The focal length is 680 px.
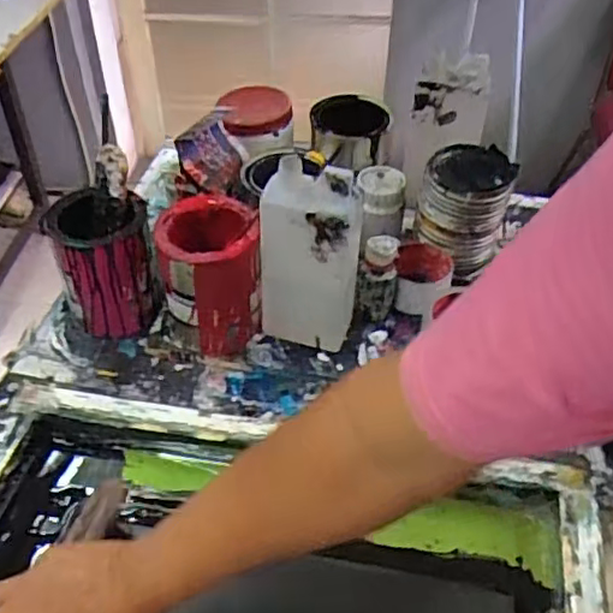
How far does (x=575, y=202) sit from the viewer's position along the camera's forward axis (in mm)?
268

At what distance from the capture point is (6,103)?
1.873 metres

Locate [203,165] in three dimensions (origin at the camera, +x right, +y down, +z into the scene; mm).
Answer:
(-119, -163, 781)

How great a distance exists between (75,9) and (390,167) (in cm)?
134.3

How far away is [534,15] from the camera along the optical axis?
1914 millimetres

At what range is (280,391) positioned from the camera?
75.0cm

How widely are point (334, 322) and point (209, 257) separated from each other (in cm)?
15.6

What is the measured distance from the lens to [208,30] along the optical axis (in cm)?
230.1

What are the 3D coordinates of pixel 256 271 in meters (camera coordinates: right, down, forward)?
(-0.053, -0.038, 0.720)

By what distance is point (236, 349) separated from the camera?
769mm

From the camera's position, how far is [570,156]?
88.76 inches

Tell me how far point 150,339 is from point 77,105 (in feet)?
5.110

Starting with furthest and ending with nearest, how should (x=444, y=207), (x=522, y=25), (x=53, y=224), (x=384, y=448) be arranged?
(x=522, y=25)
(x=444, y=207)
(x=53, y=224)
(x=384, y=448)

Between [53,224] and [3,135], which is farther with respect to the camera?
[3,135]

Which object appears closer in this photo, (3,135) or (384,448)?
(384,448)

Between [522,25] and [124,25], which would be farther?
[124,25]

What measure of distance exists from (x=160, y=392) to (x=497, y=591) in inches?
15.43

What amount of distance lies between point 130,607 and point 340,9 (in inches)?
82.32

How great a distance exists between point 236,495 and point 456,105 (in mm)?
596

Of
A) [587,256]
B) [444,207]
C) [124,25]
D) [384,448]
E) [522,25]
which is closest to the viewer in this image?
[587,256]

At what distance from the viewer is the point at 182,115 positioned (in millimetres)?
2388

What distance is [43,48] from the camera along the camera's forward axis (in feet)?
6.087

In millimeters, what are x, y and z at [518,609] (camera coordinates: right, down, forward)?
(175, 250, 571)
